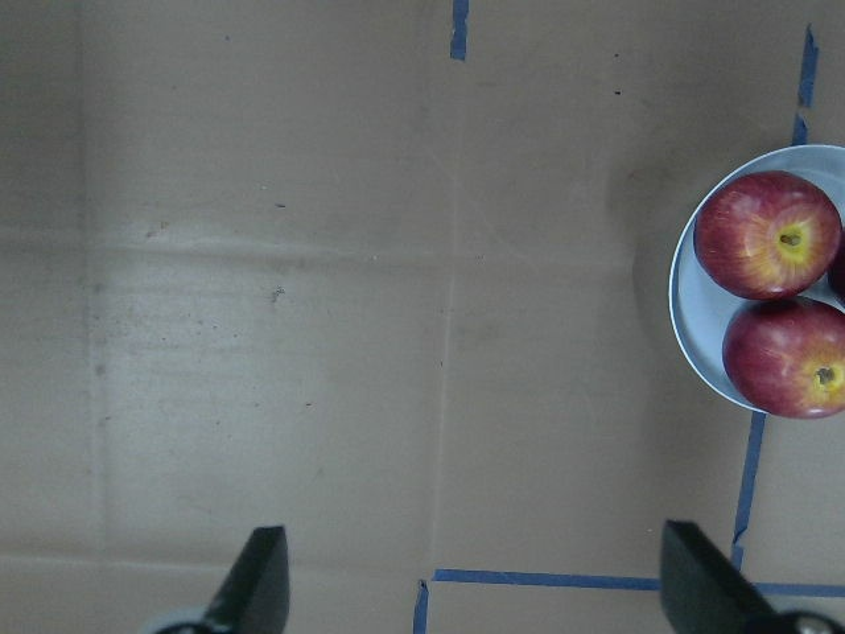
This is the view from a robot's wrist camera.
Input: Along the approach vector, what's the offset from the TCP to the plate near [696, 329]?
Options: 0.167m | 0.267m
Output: 0.267m
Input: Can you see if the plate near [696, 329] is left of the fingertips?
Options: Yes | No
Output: No
